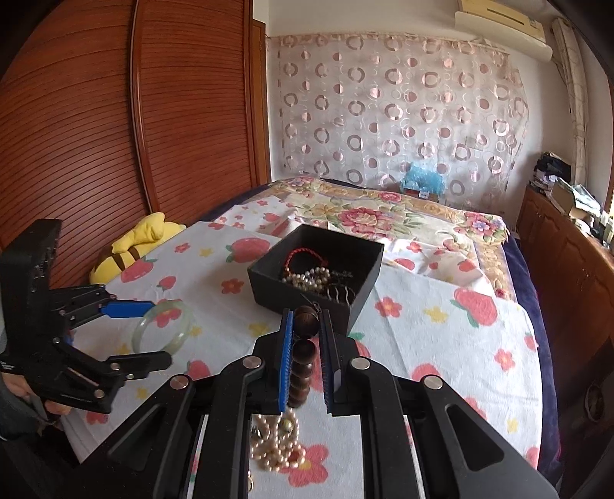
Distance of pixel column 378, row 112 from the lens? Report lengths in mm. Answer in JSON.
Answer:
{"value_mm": 1621}
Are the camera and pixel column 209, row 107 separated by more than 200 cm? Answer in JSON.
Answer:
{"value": false}
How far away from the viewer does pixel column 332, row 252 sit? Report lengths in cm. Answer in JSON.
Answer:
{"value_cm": 33.9}
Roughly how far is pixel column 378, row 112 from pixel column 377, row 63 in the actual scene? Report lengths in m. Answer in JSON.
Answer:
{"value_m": 0.449}
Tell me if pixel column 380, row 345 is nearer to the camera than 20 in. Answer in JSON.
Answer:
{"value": true}
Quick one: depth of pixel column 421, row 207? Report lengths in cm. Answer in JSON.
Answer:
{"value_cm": 117.9}
